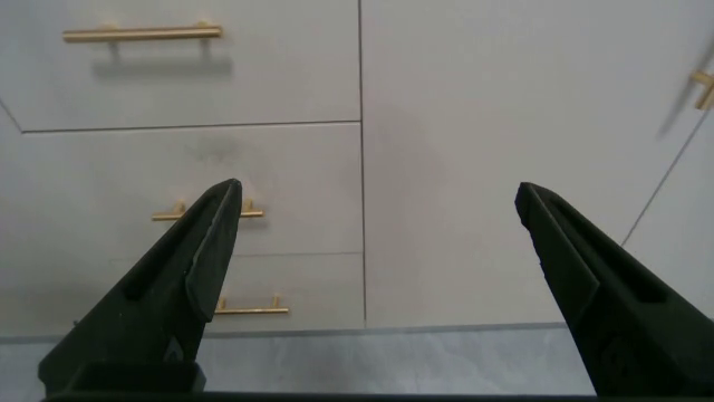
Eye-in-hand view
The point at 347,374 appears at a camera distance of 0.730 m.
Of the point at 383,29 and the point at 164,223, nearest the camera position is the point at 383,29.
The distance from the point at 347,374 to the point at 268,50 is 0.628 m.
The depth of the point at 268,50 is 0.353 m.
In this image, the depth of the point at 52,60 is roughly 0.359 m.
